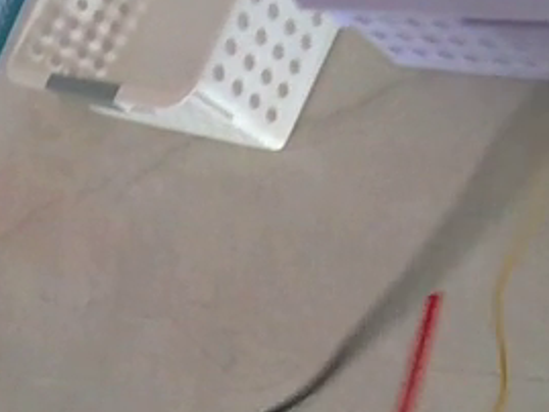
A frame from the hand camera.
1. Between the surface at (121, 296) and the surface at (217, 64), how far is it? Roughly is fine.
173 millimetres.
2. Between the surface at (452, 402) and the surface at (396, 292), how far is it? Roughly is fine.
60 millimetres.
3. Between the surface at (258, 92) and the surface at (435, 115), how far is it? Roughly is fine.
93 millimetres.
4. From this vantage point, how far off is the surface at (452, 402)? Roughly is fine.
343 millimetres.
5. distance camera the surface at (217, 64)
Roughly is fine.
410 millimetres.
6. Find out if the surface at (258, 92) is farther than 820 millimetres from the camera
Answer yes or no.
No.
